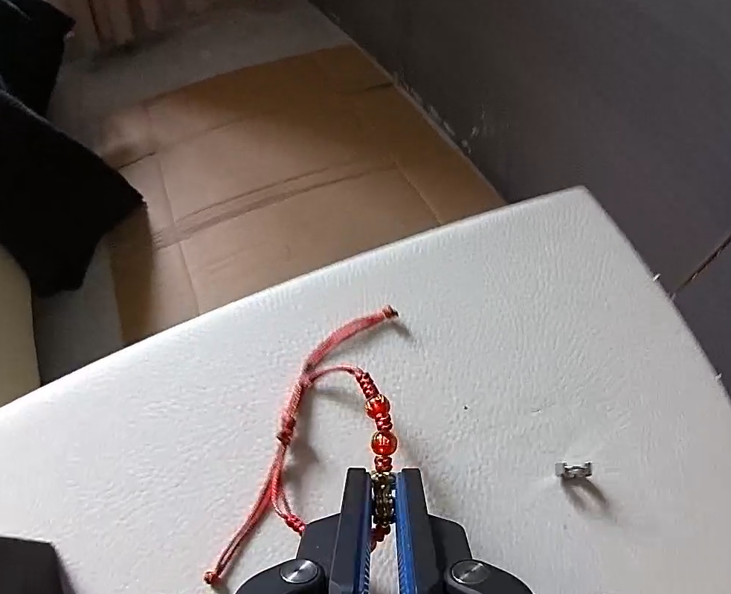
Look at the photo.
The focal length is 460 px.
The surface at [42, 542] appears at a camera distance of 111 mm.
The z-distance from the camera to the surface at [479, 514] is 133 mm.
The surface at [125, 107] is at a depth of 943 mm.
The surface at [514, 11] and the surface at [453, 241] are 619 mm apart.
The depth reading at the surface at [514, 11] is 588 mm.
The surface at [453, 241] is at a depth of 187 mm.
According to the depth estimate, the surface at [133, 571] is 116 mm from the camera.
